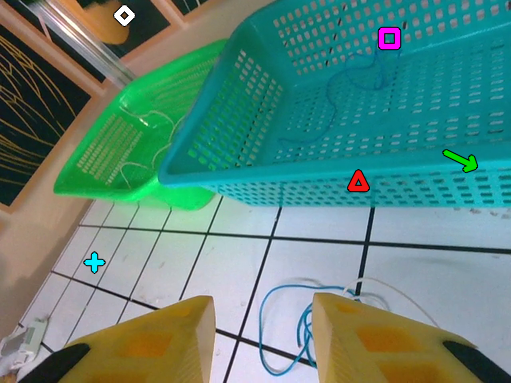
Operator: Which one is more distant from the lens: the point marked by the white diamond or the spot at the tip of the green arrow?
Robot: The point marked by the white diamond.
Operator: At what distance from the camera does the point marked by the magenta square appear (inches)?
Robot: 13.4 inches.
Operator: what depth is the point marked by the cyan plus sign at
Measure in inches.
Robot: 20.7 inches.
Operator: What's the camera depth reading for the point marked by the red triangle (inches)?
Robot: 8.2 inches.
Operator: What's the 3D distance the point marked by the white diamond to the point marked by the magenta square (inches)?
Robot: 22.0 inches.
